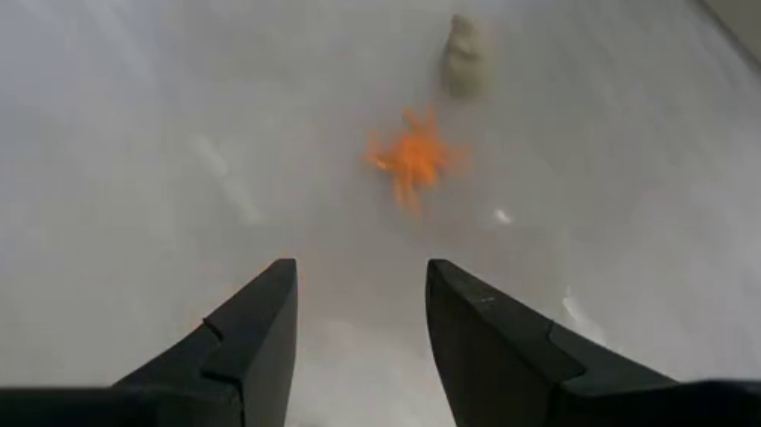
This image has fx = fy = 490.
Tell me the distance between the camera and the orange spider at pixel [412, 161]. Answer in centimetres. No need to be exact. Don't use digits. sixteen centimetres
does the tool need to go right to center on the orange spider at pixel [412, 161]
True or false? true
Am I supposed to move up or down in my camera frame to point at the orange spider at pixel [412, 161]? up
